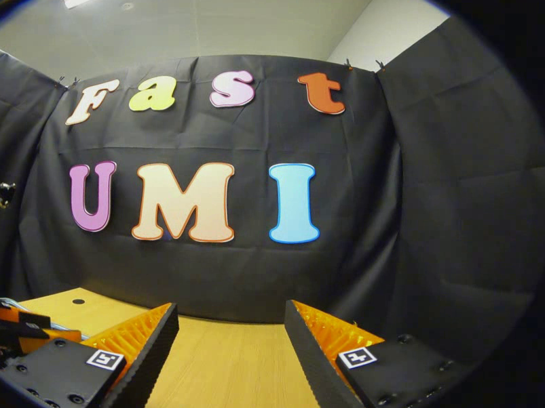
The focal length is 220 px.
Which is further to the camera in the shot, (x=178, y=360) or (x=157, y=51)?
(x=157, y=51)

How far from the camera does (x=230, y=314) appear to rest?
0.69 meters

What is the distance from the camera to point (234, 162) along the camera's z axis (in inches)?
31.20

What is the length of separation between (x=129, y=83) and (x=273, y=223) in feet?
3.55

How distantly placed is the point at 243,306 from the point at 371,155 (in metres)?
0.83

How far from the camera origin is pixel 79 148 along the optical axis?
70.2cm

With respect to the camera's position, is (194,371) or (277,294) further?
(277,294)

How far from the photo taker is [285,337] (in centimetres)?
60.2

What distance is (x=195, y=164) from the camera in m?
0.77

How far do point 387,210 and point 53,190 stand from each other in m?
1.51

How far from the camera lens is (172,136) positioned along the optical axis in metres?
0.78

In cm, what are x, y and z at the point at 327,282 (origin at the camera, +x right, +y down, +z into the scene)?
(21.6, 33.0, 75.9)

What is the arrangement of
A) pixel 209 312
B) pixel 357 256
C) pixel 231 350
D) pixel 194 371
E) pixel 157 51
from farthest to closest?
pixel 157 51, pixel 357 256, pixel 209 312, pixel 231 350, pixel 194 371

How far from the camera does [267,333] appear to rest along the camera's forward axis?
24.52 inches

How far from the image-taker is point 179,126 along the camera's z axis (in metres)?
0.79

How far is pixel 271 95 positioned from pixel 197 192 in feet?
1.89

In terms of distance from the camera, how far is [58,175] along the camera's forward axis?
66.2cm

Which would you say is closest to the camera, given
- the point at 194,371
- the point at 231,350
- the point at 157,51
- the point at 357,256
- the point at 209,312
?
the point at 194,371

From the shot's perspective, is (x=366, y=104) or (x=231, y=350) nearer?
(x=231, y=350)

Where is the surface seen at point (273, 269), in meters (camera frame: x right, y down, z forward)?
(0.008, 0.257, 0.732)

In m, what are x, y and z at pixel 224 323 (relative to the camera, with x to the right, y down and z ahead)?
(-0.153, 0.485, 0.660)

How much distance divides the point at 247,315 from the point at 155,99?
1.12 meters

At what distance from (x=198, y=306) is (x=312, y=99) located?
1074 millimetres
